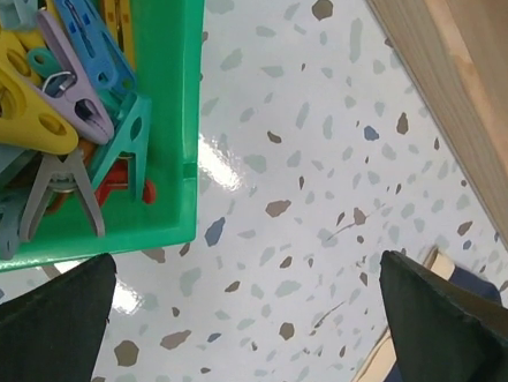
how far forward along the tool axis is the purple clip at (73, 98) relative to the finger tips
Approx. 0.071 m
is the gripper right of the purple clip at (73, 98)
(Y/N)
Y
